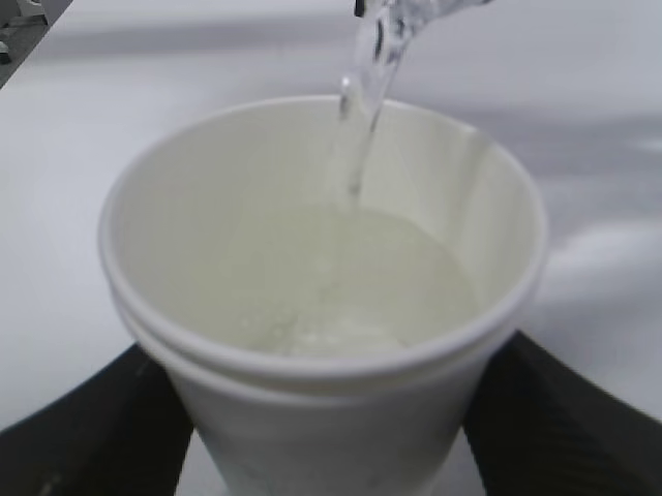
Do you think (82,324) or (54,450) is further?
(82,324)

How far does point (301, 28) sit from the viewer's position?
36.8cm

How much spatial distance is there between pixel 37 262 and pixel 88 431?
0.154 metres

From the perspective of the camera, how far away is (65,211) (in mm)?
223

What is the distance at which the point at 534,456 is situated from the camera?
3.24 inches

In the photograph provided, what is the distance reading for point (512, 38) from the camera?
348mm

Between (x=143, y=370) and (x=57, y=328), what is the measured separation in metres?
0.111

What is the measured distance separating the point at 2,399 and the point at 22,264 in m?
0.061

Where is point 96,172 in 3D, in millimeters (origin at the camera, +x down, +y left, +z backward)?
(-27, 113, -245)

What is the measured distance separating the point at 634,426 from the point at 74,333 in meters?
0.166

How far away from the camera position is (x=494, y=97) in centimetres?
28.9

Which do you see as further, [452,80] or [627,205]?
[452,80]

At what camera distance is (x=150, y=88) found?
1.007 feet

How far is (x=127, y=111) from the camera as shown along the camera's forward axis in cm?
28.8

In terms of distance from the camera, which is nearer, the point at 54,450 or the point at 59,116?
the point at 54,450

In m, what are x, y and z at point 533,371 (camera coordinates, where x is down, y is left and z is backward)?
(0.023, -0.032, -0.082)

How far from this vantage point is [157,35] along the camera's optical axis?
0.368 metres
